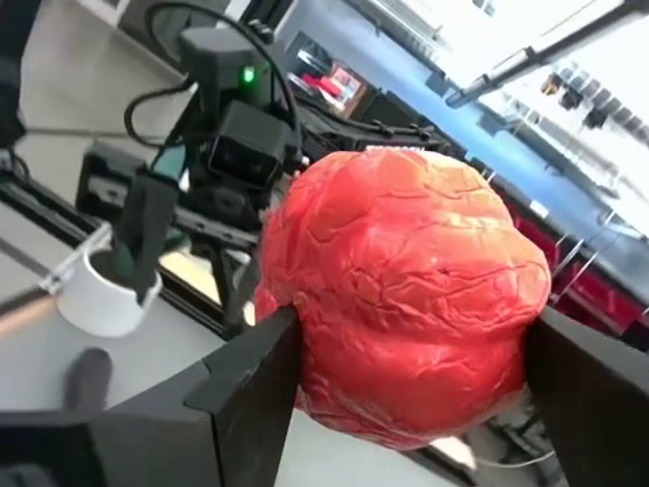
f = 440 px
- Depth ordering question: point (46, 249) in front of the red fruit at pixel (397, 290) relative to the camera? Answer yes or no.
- no
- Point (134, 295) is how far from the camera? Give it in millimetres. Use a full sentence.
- Point (134, 295) lies at roughly 543 millimetres from the camera.
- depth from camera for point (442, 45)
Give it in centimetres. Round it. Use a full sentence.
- Point (442, 45) sits 412 centimetres from the camera.
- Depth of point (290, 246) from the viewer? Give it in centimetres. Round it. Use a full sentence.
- The estimated depth of point (290, 246) from the camera is 11 centimetres.
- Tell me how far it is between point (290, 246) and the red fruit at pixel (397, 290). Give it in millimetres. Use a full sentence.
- In the real scene, point (290, 246) and the red fruit at pixel (397, 290) are separated by 31 millimetres, point to point.
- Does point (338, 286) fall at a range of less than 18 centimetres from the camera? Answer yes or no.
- yes
